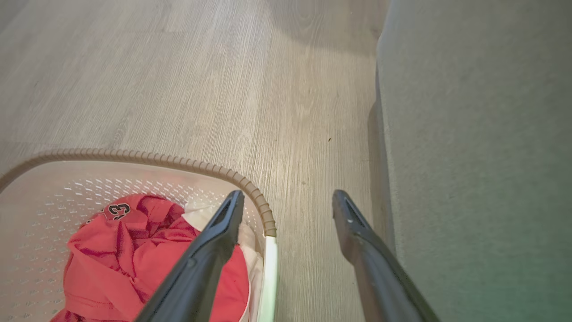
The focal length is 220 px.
The point at column 232, row 152 vs the point at column 210, row 186: is the first one farther from the camera? Answer yes or no. -> Yes
Between the handle seen at column 269, row 277 and the point at column 230, row 70, what's the distance (m)? A rough figure will do. -> 0.41
Length of the straight line joining the point at column 210, row 186 and the point at column 232, row 152 (m)? A rough figure will do. -> 0.15
The handle seen at column 269, row 277 is how far from the camera (m)? A rough figure will do. -> 0.16
